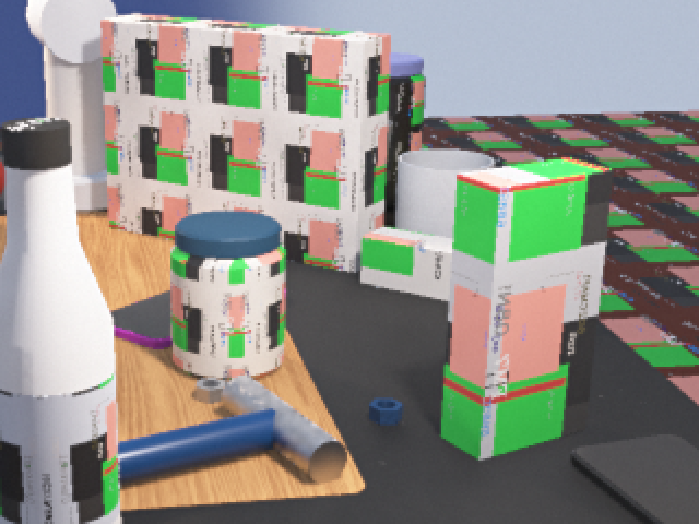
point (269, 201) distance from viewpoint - 1.113 m.
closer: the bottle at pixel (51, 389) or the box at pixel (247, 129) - The bottle.
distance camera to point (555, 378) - 0.769 m.
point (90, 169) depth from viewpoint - 1.266 m.
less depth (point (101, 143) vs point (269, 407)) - Point (269, 407).
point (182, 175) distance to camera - 1.149 m.
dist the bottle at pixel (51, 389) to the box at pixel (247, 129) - 0.589 m.
